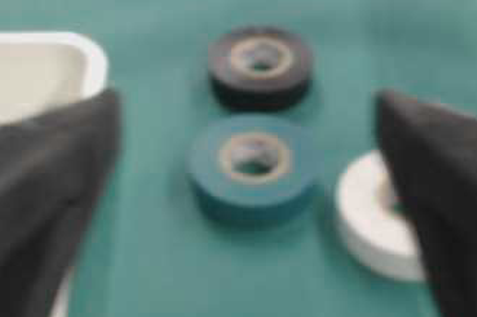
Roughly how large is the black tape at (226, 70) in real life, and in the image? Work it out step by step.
True size ~ 6.4 cm
Edges: (208, 69), (311, 69)
Size in the image = 311 - 208 = 103 px
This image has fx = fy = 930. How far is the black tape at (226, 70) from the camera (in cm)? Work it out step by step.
Depth = focal length * true size / size in the image = 930 * 6.4 / 103 = 57.8 cm
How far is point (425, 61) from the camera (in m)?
0.61
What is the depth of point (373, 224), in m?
0.47
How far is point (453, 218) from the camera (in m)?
0.12
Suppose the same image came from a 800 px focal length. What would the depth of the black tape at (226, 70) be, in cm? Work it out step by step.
Depth = focal length * true size / size in the image = 800 * 6.4 / 103 = 49.7 cm
